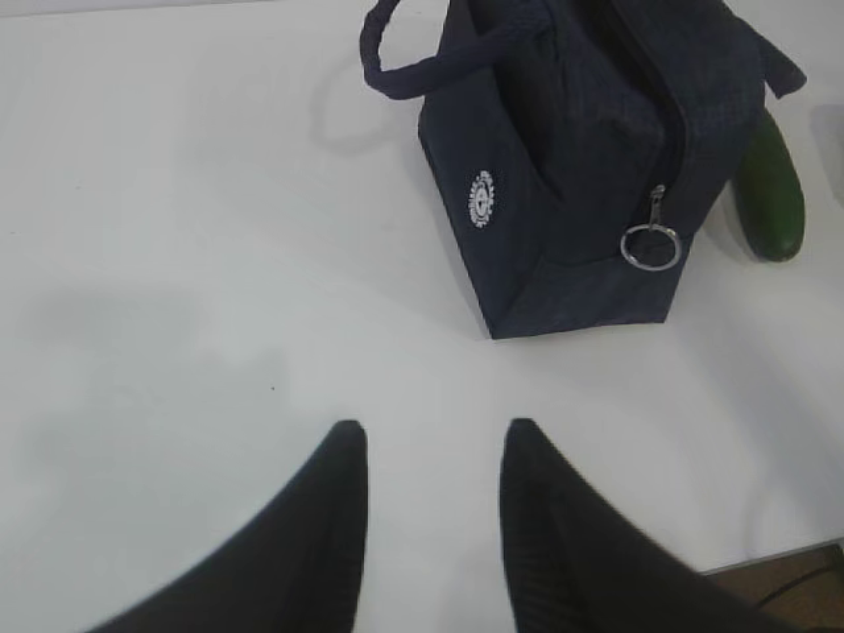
The approach-axis offset between the TCP and the small white round logo at (482, 197) is 28.1 centimeters.
Judging by the wrist camera, the tool tip reaches alignment with the bag at (587, 125) by moving up.
Compared with the fingertips, the small white round logo at (482, 197) sits off to the side by 3.2 centimeters right.
The sideways correction needed to align the end effector with the bag at (587, 125) is 6.9 centimeters right.
